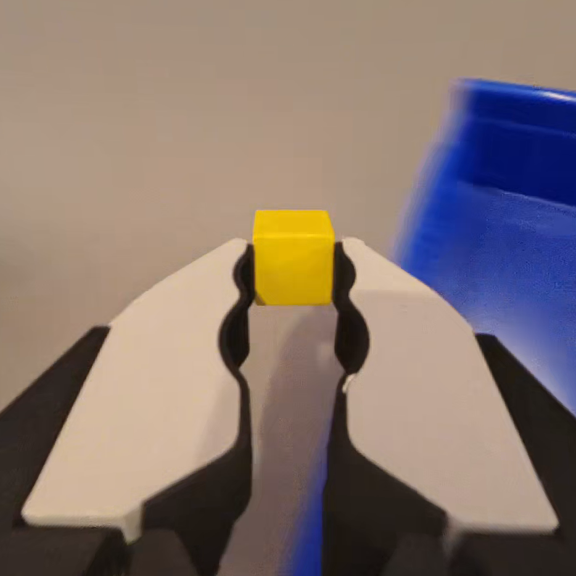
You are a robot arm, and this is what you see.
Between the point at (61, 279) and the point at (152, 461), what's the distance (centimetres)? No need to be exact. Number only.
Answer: 37
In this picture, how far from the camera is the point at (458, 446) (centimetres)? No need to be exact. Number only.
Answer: 7
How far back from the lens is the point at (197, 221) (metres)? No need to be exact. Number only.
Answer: 0.38
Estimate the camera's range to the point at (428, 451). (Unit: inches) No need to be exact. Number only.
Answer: 3
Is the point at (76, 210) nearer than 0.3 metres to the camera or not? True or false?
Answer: false
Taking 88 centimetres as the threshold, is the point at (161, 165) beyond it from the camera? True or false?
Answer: false
